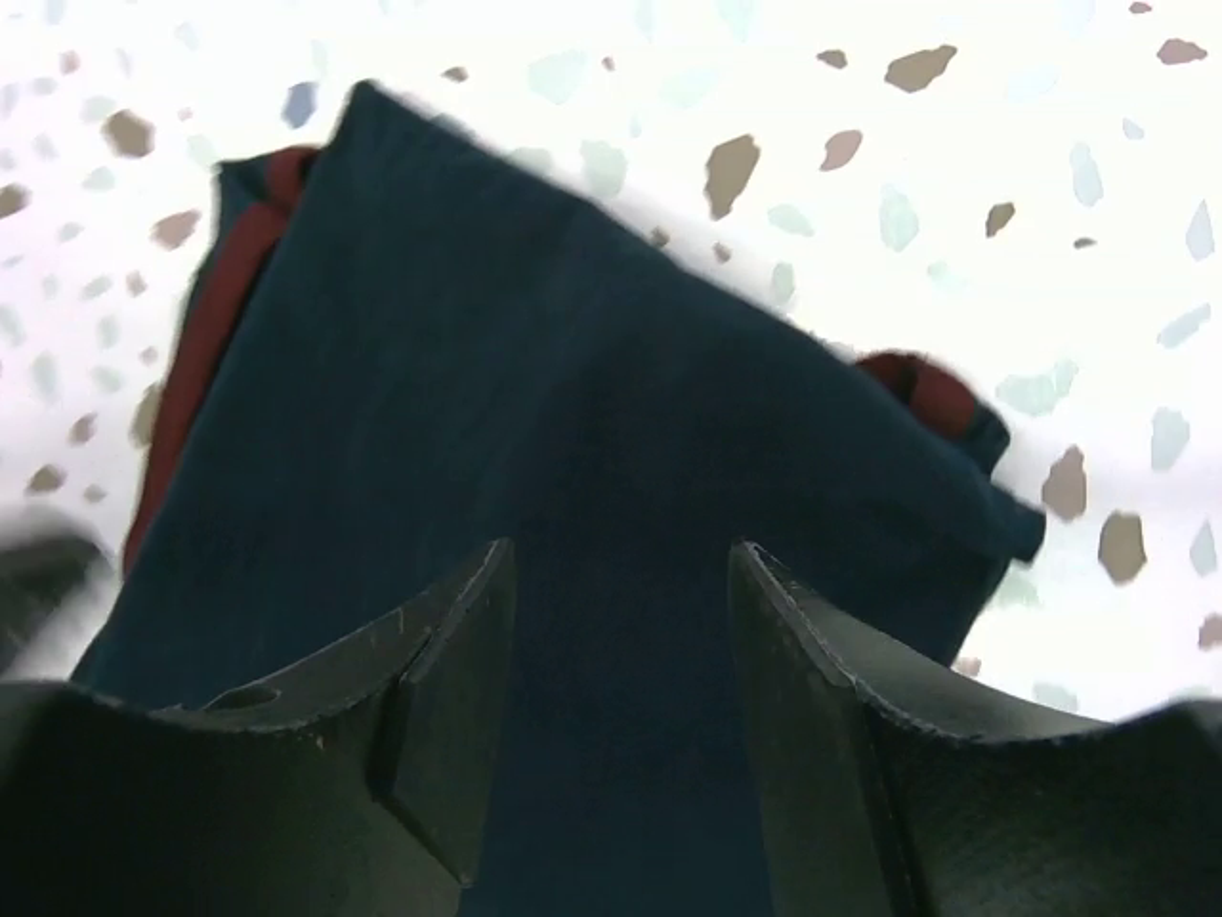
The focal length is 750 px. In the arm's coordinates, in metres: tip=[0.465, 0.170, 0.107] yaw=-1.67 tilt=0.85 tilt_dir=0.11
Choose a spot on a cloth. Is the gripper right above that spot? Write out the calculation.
Cloth: pixel (558, 392)
Where the gripper would land: (680, 518)
Offset right in the image ~ -0.036 m
Offset up in the image ~ 0.037 m
Image right, in the arm's axes = (cos(yaw), sin(yaw)) = (cos(-1.67), sin(-1.67)) = (-0.099, -0.995)
Image up, in the arm's axes = (-sin(yaw), cos(yaw)) = (0.995, -0.099)
Move = offset right * image right + offset up * image up = -0.036 * (-0.099, -0.995) + 0.037 * (0.995, -0.099) = (0.040, 0.032) m
Target = tip + move = (0.465, 0.170) + (0.040, 0.032) = (0.505, 0.202) m
Distance to move = sqrt(0.040**2 + 0.032**2) = 0.051 m
Lined up (within 0.02 m)? 0.051 >= 0.02, so no
